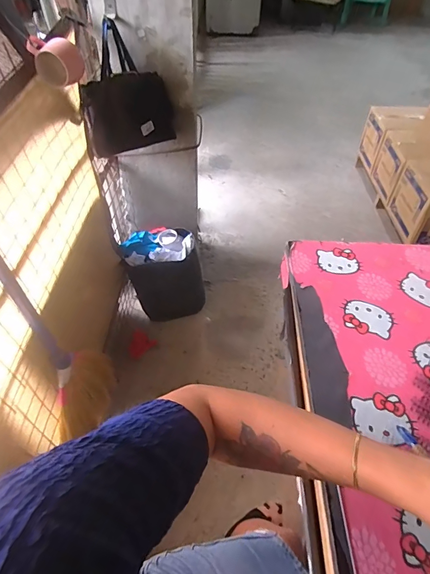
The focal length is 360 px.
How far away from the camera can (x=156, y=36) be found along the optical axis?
1.127 m

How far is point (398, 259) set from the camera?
0.734 meters

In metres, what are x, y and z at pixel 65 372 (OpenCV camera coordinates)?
(-0.403, 0.231, 0.981)

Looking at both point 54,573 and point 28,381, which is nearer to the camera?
point 54,573

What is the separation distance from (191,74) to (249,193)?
137.7 centimetres

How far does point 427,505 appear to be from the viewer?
0.924 ft

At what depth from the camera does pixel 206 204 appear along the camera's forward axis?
8.125 ft

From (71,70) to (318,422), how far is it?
37.47 inches

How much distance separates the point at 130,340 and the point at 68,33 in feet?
3.625

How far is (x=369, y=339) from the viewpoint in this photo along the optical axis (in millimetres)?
602

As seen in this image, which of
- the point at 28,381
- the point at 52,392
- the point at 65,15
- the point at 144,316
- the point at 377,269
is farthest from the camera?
the point at 144,316

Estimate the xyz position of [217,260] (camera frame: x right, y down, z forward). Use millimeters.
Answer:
(16, -157, 2162)

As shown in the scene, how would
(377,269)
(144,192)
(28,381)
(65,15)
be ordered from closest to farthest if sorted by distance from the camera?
(377,269), (28,381), (65,15), (144,192)

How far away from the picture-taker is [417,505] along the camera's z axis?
0.934ft

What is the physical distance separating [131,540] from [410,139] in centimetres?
257.6

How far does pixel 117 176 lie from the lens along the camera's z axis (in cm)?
145.7

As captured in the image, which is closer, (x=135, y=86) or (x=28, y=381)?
(x=28, y=381)

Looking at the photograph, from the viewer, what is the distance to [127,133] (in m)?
1.171

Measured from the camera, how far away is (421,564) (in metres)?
0.402

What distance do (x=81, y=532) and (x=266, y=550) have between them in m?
0.623

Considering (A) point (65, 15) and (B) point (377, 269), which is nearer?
(B) point (377, 269)

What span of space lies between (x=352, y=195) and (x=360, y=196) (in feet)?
0.170

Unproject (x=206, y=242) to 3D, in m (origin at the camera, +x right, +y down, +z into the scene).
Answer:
(-0.049, -0.260, 2.146)
